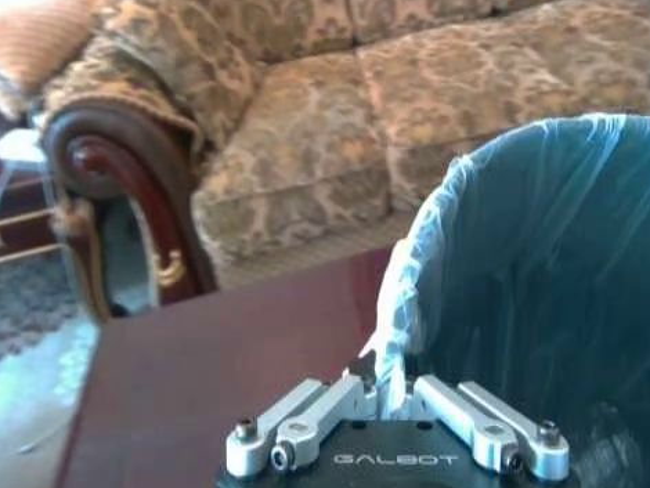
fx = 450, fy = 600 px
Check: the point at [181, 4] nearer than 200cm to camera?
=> yes
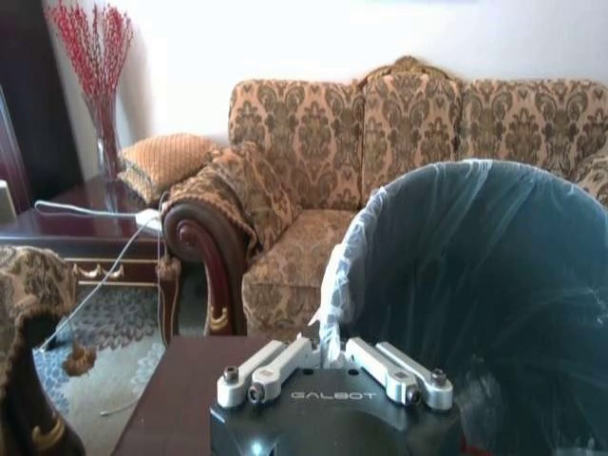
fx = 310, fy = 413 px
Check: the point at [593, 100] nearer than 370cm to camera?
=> yes
